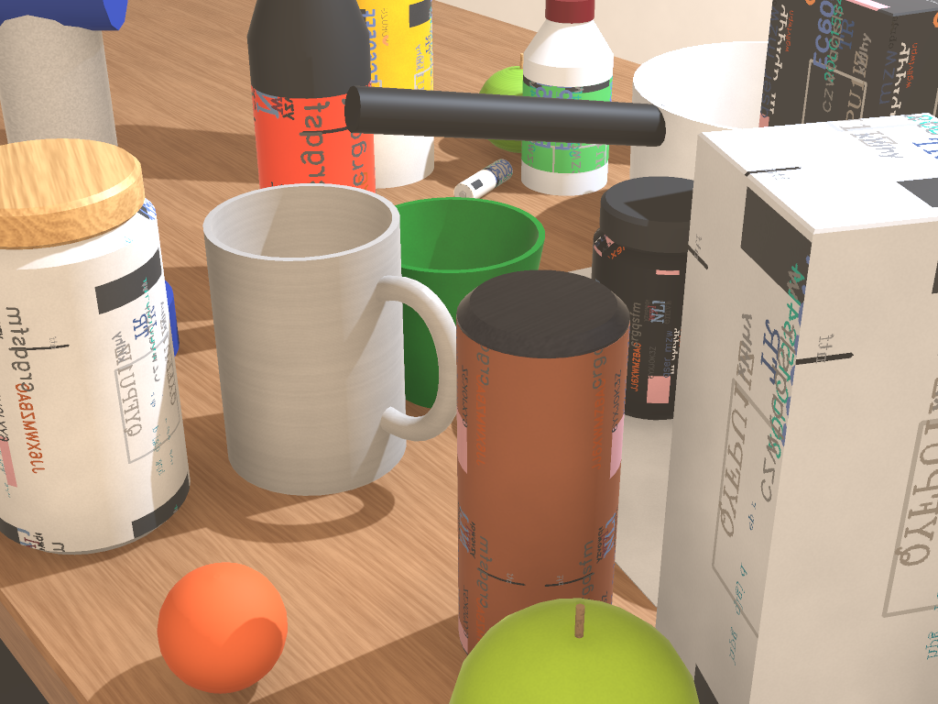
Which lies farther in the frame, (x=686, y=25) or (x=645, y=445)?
(x=686, y=25)

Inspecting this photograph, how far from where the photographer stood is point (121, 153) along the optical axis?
1.577 ft

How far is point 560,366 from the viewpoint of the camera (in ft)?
1.243

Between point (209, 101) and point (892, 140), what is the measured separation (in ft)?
2.362

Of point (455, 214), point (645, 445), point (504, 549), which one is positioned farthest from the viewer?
point (455, 214)

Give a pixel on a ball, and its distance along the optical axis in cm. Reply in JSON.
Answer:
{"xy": [222, 627], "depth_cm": 41.7}

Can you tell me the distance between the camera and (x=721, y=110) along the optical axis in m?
0.799

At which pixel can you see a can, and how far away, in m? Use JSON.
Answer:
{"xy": [537, 443], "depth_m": 0.392}

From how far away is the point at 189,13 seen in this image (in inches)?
47.83

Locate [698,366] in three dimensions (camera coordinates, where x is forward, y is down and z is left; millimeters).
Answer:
(380, 4, -67)

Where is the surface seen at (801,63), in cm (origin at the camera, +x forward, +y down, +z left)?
(53.4, -11.8, -13.6)

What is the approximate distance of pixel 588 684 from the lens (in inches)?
13.83

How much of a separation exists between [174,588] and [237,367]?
0.116 metres

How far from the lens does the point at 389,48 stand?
793 millimetres

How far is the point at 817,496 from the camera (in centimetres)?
34.0

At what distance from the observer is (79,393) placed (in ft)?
1.533

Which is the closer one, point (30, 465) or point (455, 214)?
point (30, 465)

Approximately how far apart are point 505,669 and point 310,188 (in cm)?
26.1

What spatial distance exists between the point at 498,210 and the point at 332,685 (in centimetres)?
25.6
